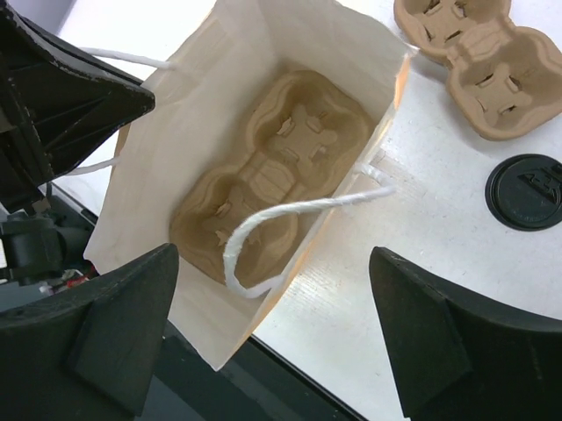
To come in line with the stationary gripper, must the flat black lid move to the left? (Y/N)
Y
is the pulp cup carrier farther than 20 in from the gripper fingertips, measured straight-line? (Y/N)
N
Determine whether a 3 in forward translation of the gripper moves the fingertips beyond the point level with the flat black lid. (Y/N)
N
